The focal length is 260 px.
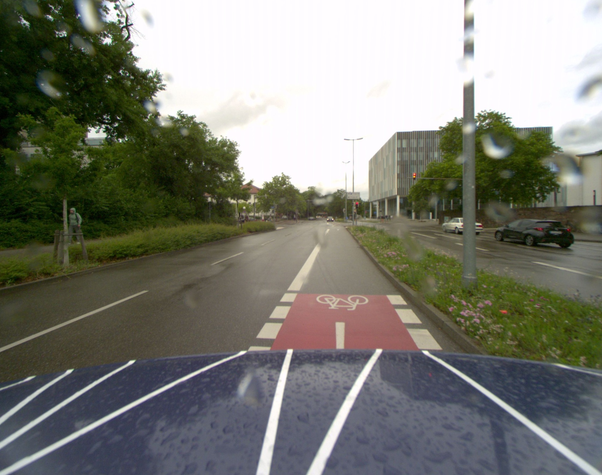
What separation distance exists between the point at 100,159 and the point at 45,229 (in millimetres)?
7521

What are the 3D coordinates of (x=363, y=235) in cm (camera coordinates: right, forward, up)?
(367, 1597, 15)

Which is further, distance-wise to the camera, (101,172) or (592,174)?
(592,174)

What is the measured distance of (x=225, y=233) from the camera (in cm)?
1688

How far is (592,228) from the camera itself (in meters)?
22.0

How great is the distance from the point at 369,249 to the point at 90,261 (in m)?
9.84

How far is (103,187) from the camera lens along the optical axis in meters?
16.3

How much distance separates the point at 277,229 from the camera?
31.3 metres

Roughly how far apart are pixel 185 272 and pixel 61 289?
2963 mm

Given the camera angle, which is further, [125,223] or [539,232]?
[125,223]

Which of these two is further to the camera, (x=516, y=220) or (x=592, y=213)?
(x=516, y=220)

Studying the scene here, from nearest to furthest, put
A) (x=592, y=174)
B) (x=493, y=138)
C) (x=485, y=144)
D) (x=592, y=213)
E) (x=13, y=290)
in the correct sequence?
(x=13, y=290) → (x=592, y=213) → (x=493, y=138) → (x=485, y=144) → (x=592, y=174)

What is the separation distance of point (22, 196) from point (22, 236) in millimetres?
2126

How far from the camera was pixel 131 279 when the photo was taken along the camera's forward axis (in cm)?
725

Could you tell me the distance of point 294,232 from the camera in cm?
2582

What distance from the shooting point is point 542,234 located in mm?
14188

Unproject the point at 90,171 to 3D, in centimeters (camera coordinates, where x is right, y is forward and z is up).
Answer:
(-646, 766, 204)

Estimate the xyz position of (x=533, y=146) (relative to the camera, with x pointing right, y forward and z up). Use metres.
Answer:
(27.02, 31.31, 10.69)

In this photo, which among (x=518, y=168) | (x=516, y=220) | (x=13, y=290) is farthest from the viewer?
(x=518, y=168)

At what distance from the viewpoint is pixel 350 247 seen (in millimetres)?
13009

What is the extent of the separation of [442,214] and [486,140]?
14.1 meters

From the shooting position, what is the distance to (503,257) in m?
10.9

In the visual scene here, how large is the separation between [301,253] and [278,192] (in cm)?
5479
